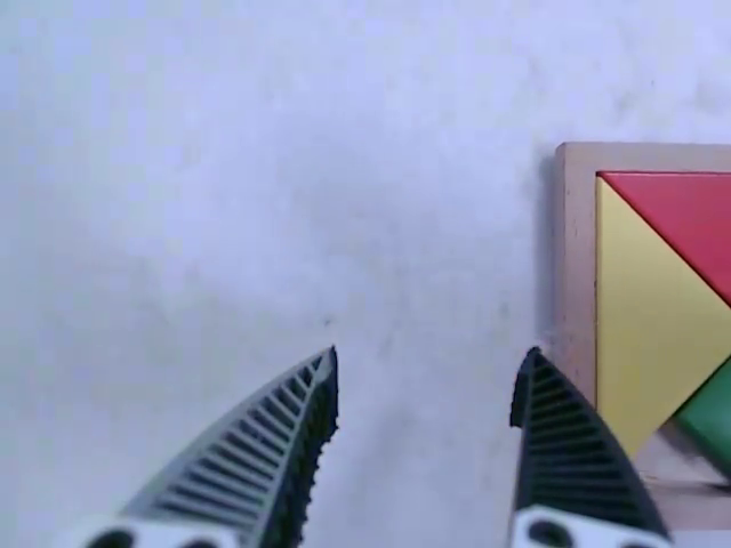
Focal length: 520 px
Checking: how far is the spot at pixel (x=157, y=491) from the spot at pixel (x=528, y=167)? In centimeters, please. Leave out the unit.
13.3

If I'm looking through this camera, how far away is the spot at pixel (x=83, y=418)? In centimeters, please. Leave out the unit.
15.6

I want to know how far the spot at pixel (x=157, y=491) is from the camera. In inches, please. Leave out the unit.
3.5

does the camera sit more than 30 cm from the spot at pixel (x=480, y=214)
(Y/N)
N

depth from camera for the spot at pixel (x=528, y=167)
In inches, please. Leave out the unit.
6.3

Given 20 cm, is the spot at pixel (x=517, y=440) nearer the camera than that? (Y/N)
Y

